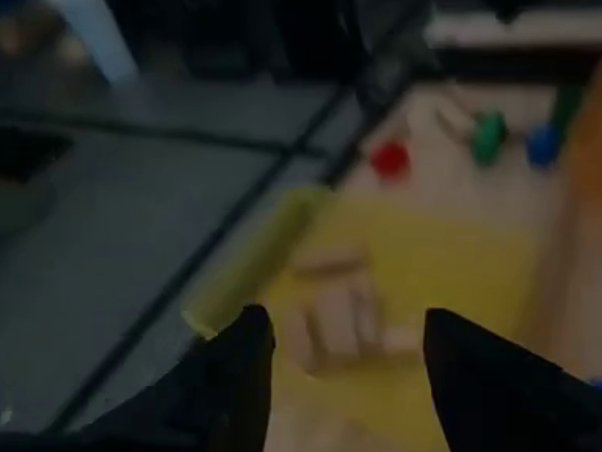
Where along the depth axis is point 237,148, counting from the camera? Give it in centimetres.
~247.6 centimetres
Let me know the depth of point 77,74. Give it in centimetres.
~391.3 centimetres
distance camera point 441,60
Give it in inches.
~28.9 inches
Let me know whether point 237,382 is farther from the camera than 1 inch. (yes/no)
Yes
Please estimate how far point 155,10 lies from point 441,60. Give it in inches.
~128.9 inches
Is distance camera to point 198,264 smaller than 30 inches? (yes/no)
No
